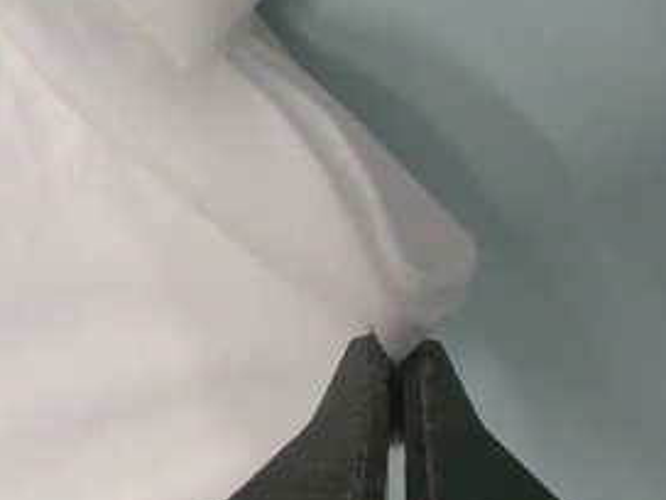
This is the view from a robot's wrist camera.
farthest of the white tee seen at (96, 356) and the point at (610, 302) = white tee seen at (96, 356)
the point at (236, 74) distance from viewpoint (cm) = 19.0
